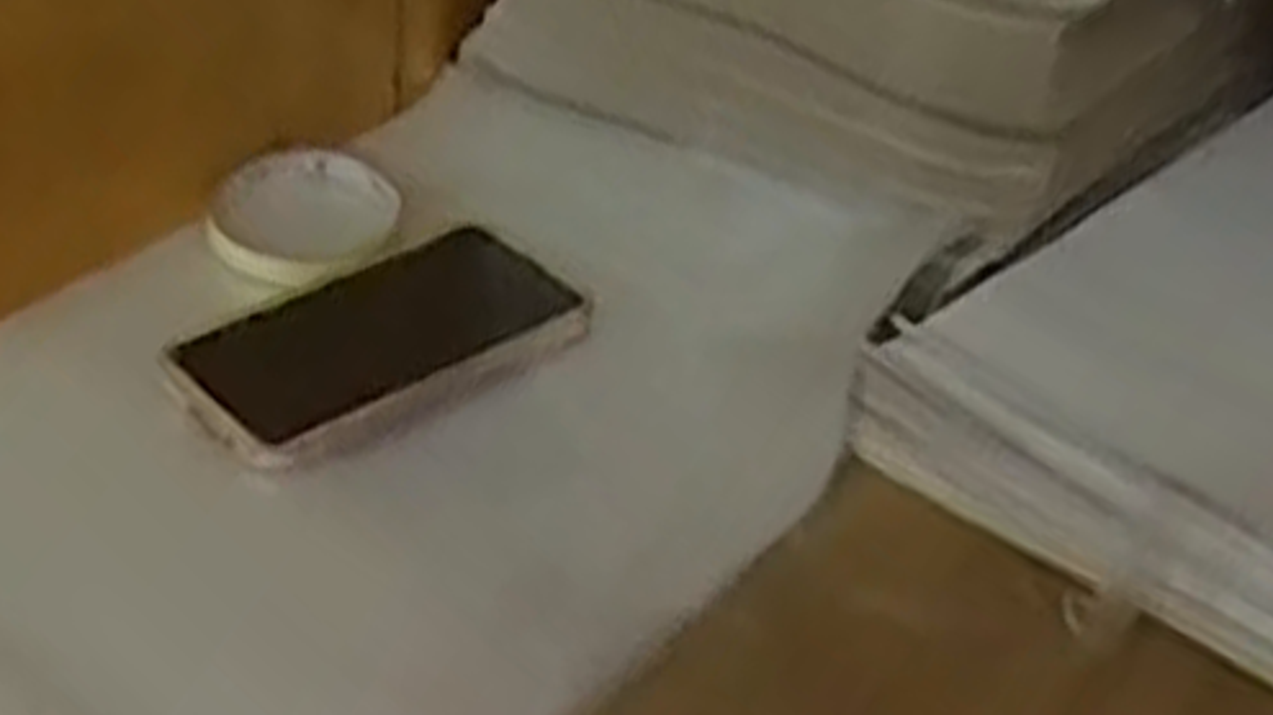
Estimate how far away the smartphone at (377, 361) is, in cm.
70.1
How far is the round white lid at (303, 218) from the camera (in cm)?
76.6
